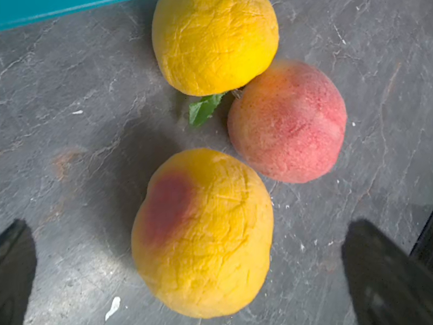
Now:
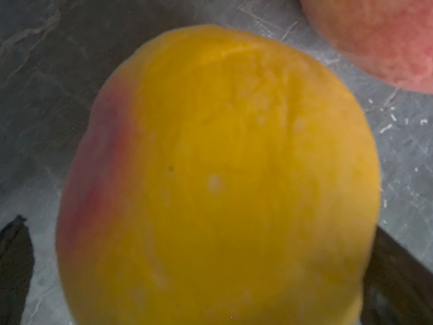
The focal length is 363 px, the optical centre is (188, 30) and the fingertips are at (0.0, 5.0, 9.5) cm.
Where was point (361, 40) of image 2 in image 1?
[259, 156]
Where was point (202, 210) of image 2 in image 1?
[224, 215]
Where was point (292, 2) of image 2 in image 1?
[224, 137]
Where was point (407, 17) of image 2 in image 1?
[276, 146]
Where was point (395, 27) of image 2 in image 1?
[272, 150]
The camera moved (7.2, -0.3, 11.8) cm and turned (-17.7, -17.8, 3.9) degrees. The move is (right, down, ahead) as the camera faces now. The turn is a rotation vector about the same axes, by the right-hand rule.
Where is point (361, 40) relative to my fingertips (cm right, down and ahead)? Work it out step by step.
Same point in image 1: (259, 156)
Lens distortion: small, but non-square pixels can throw off triangulation
Estimated depth ≈ 9.9 cm
Right of the camera = (x - centre x) * depth / focal length = (361 - 188) * 9.9 / 363 = 4.7 cm
Down from the camera = (y - centre y) * depth / focal length = (40 - 30) * 9.9 / 363 = 0.3 cm
From the fingertips = (right, down, depth) - fingertips = (4.7, 0.3, 9.9) - (0.0, 5.0, 9.5) = (4.7, -4.7, 0.4) cm
Between the fingers? no
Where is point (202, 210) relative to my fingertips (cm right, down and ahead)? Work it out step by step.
Same point in image 1: (224, 215)
Lens distortion: small
Without the rotation = (224, 215) rotated by (17.7, 17.8, -3.9) degrees = (345, 92)
Disparity in x = 345 - 202 = 143 px
Pixels from centre = 345 - 188 = 157 px
Depth = (focal length * move right - pixels from centre * move ahead) / disparity = (363 * 7.2 - 157 * 11.8) / 143 = (2613.6 - 1852.6) / 143 = 761 / 143 = 5.3 cm
Right of the camera = (x - centre x) * depth / focal length = (202 - 188) * 5.3 / 363 = 0.2 cm
Down from the camera = (y - centre y) * depth / focal length = (210 - 30) * 5.3 / 363 = 2.6 cm
From the fingertips = (right, down, depth) - fingertips = (0.2, 2.6, 5.3) - (0.0, 5.0, 9.5) = (0.2, -2.4, -4.2) cm
Between the fingers? no
